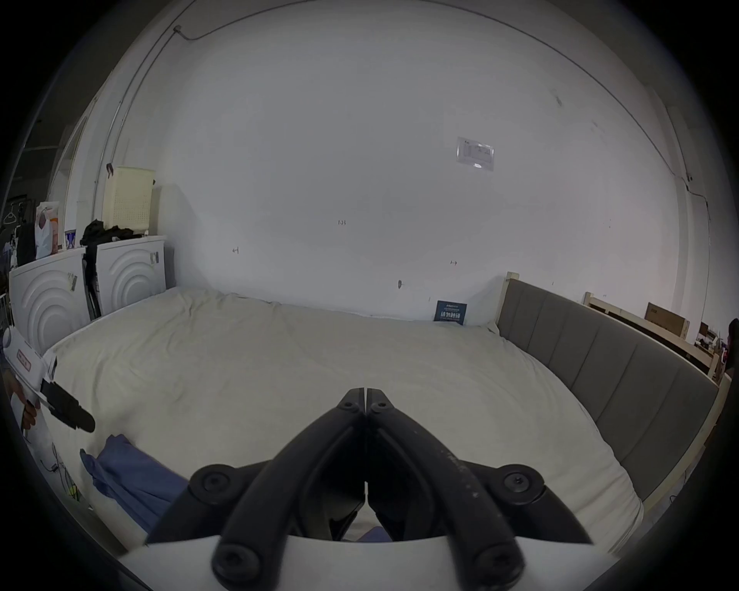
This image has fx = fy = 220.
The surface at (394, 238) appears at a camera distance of 108.4 cm.
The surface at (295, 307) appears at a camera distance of 108.9 cm.
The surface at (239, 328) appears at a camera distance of 75.0 cm.
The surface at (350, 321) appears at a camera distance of 100.5 cm.
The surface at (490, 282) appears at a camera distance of 111.1 cm.
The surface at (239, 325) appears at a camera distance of 76.9 cm.
